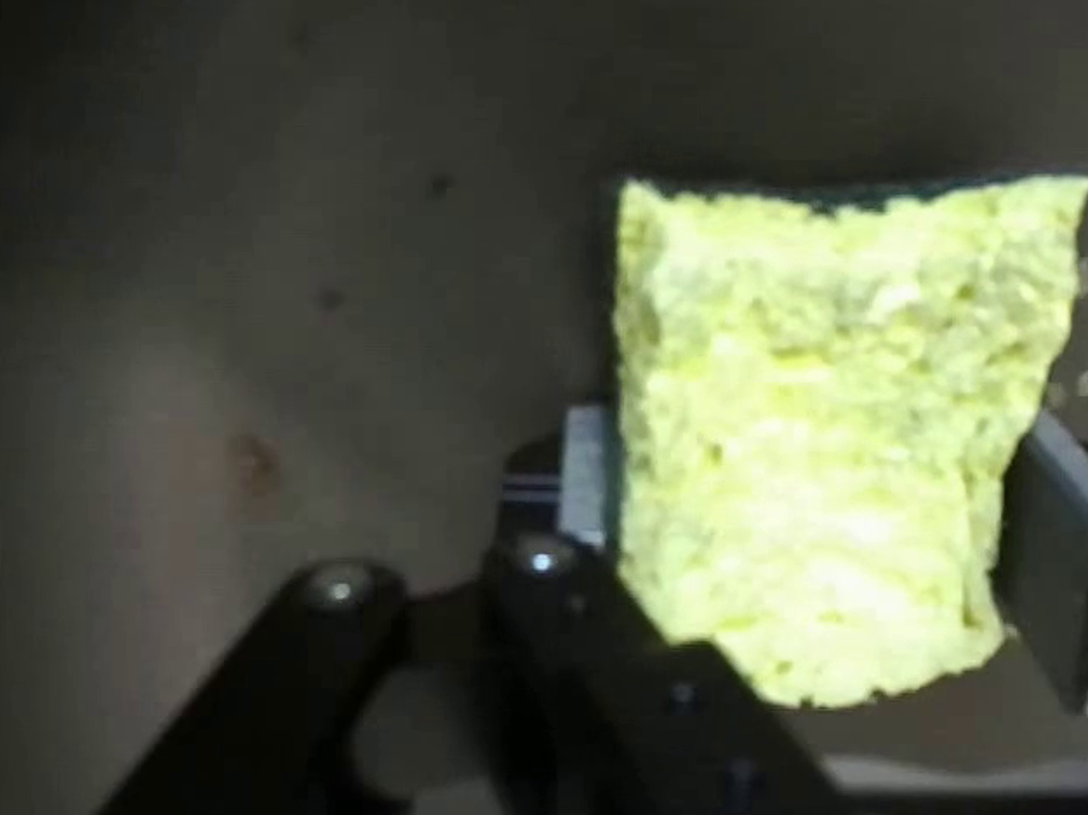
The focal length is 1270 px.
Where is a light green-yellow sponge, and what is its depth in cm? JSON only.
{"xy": [840, 334], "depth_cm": 14.2}
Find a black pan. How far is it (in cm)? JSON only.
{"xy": [190, 21], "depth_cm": 13.8}
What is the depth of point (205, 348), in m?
0.159
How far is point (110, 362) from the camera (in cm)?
15.7
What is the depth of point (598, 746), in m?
0.098
